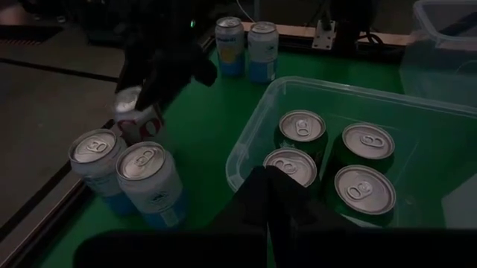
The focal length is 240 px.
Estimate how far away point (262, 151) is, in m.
0.268
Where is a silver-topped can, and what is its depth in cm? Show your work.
Location: (291, 159)
Endpoints: (271, 152), (316, 175)
Size in pixels = √((316 - 271)² + (175 - 152)²) = 51 px
True size ≈ 5.2 cm
Depth = focal length × true size / size in pixels = 240 × 5.2 / 51 = 24.5 cm
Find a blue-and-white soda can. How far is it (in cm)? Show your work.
Location: (262, 33)
Endpoints: (263, 21), (263, 83)
Size in pixels = 83 - 21 = 62 px
True size ≈ 12.8 cm
Depth = focal length × true size / size in pixels = 240 × 12.8 / 62 = 49.5 cm
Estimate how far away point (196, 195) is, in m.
0.375
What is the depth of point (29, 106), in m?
1.972
